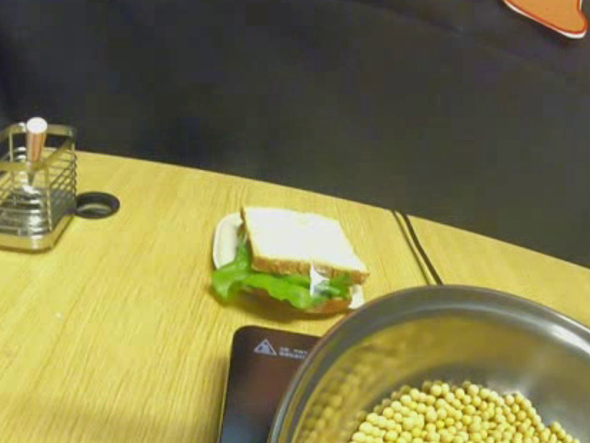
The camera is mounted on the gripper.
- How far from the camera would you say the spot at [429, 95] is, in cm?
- about 58.3 cm
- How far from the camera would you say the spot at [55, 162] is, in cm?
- about 34.7 cm
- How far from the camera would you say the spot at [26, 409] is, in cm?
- about 21.5 cm
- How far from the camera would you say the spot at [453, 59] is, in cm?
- about 55.7 cm
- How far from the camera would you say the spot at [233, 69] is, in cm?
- about 57.3 cm
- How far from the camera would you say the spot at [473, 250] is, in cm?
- about 59.1 cm
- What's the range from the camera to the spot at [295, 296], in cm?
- about 35.1 cm
